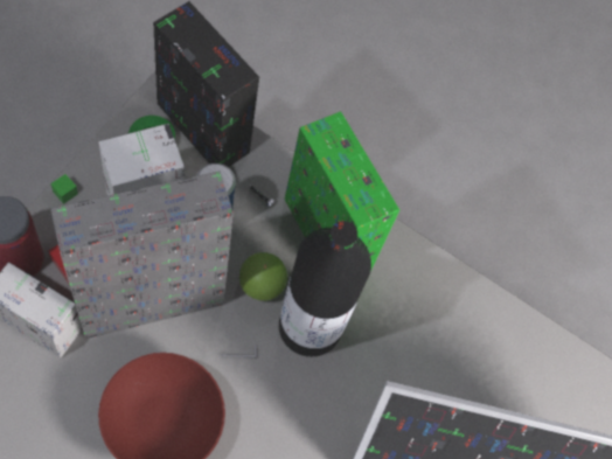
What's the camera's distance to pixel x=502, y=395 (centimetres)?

about 131 cm

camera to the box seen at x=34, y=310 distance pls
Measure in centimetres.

about 119 cm

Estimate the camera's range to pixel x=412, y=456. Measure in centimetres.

about 117 cm

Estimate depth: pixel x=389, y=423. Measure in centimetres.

about 113 cm

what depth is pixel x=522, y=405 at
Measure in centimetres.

about 131 cm

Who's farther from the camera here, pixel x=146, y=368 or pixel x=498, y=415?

pixel x=146, y=368

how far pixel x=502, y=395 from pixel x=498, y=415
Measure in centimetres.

about 24 cm

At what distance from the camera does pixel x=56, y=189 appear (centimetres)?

about 133 cm

